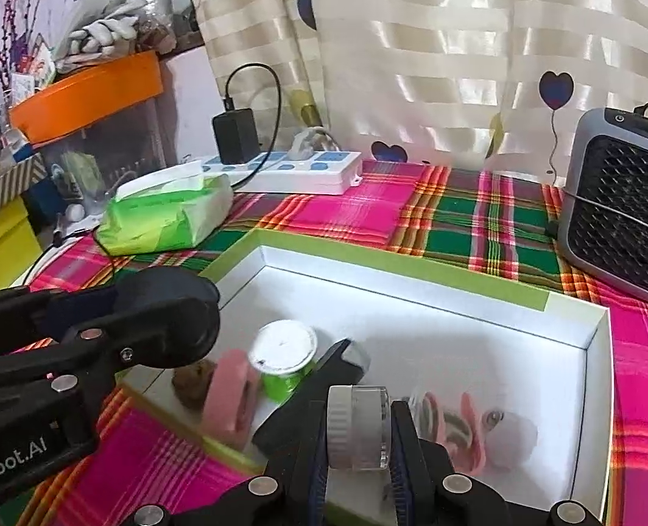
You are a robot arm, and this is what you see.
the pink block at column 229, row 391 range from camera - 17.0cm
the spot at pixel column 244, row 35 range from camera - 42.3cm
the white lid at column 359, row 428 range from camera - 10.0cm
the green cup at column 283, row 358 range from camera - 17.2cm
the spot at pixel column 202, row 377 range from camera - 17.7cm
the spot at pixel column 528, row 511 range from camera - 6.1cm
